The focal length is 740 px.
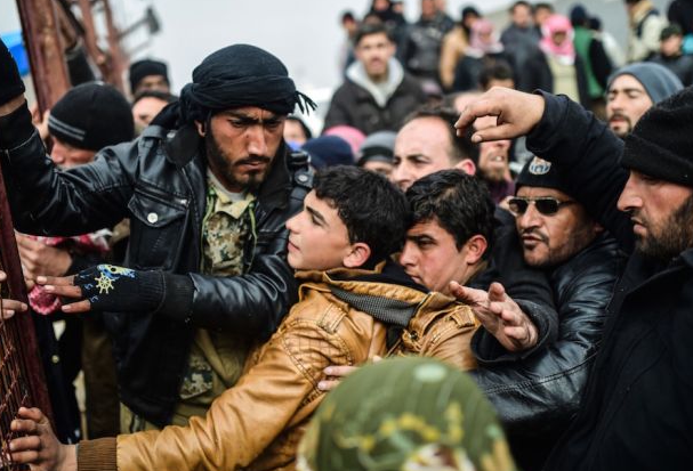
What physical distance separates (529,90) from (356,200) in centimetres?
610

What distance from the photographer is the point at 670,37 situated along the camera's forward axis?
293 inches

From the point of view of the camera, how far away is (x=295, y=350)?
7.95ft

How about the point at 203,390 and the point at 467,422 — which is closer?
the point at 467,422

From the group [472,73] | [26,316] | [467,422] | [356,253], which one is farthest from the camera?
[472,73]

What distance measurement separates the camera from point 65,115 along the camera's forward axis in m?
3.56

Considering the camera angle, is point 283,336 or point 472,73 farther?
point 472,73

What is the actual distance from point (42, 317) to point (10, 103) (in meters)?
1.19

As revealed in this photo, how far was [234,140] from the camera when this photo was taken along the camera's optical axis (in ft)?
9.16

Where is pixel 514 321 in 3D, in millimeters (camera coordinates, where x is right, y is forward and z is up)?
(495, 2198, -252)

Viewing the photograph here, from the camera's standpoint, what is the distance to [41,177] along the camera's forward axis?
2.47 meters

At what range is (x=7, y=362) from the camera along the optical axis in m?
2.18

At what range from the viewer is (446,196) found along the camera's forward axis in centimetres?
297

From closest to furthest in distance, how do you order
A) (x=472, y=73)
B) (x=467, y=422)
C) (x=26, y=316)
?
1. (x=467, y=422)
2. (x=26, y=316)
3. (x=472, y=73)

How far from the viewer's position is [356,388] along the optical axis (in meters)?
1.11

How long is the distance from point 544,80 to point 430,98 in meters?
1.93

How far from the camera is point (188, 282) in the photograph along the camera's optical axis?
2.52m

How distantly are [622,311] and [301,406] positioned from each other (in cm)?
104

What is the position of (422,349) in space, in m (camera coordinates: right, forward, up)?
(0.25, 2.45, -0.37)

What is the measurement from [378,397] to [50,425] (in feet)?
5.37

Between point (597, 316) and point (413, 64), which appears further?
point (413, 64)

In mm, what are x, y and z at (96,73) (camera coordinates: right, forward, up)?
(-2230, 6599, 1446)

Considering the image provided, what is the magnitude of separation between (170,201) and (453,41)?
807cm
